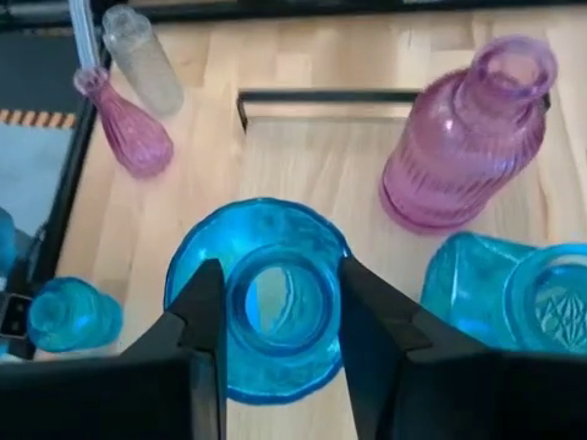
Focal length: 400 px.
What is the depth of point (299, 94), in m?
0.282
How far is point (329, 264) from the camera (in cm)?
10.5
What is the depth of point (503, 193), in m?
0.408
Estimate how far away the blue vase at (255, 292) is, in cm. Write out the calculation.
Physical size ≈ 5.7 cm
Edges: (248, 403), (261, 198)
Size in pixels = √((261 - 248)² + (403 - 198)²) = 205 px
Depth = focal length × physical size / size in pixels = 400 × 5.7 / 205 = 11.1 cm
